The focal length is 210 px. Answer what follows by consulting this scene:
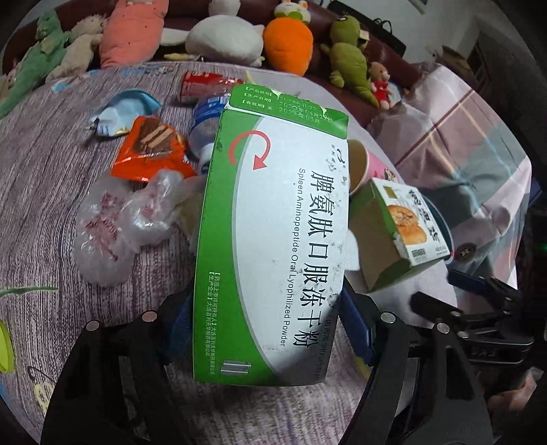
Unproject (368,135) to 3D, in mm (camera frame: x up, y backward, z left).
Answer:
(199, -410, -229)

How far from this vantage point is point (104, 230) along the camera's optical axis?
9.8 cm

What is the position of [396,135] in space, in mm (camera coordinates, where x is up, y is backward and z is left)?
(255, -494, -376)

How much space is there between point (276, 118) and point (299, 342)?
0.11 metres

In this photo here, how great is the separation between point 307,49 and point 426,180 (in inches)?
29.31

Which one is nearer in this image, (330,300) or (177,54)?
(330,300)

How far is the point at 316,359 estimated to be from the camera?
90 mm

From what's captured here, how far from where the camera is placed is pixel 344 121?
109 mm

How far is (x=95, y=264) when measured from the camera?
88 millimetres

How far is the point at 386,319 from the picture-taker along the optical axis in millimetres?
69

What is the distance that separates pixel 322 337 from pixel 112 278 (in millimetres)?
123

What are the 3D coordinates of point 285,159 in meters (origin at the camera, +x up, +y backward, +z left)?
(0.030, -0.097, -0.009)

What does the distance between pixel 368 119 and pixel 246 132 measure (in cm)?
81.1

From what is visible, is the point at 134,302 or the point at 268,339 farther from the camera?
the point at 134,302

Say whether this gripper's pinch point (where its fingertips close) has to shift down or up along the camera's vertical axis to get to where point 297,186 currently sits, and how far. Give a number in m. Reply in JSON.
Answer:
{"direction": "up", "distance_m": 0.052}

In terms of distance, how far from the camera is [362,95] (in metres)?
0.78

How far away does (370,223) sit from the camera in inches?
7.09

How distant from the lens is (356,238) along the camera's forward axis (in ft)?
0.66

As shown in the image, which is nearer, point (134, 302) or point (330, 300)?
point (330, 300)

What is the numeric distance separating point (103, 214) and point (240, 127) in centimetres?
10.1

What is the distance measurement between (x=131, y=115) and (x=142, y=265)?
0.635ft

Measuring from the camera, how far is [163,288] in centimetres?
13.1

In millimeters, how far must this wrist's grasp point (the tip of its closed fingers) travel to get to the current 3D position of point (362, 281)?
116

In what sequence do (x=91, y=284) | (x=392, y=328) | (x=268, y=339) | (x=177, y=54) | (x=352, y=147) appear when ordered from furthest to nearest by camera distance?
(x=177, y=54), (x=352, y=147), (x=91, y=284), (x=268, y=339), (x=392, y=328)

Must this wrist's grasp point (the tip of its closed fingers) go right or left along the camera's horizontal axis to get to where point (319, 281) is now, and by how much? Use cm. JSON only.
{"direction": "right", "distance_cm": 2.5}

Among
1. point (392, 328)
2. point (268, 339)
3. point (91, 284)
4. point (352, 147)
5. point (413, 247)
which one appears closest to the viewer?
point (392, 328)

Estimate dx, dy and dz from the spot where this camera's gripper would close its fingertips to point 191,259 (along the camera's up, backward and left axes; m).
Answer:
(0.007, -0.020, 0.058)
